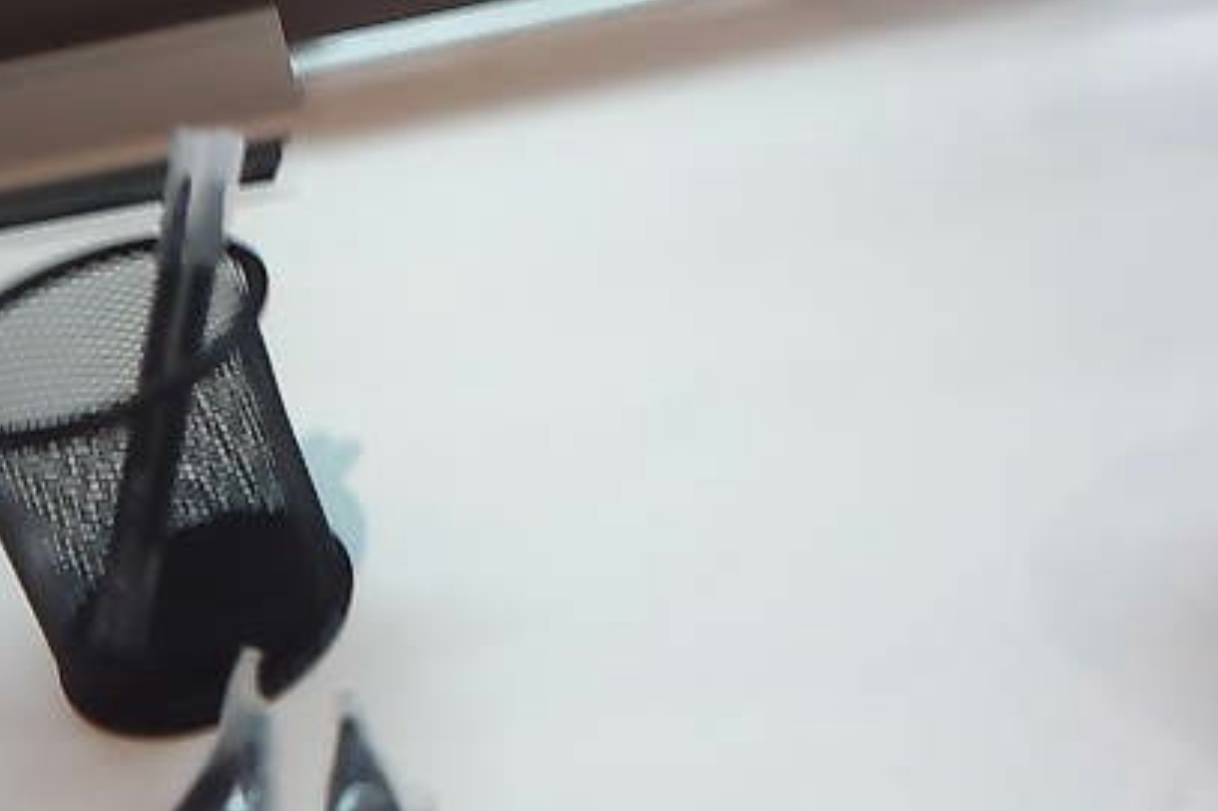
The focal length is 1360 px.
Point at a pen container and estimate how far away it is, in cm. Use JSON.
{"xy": [31, 387], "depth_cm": 37.1}
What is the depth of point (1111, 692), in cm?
29.3
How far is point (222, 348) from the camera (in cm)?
31.7
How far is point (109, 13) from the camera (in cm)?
74.2
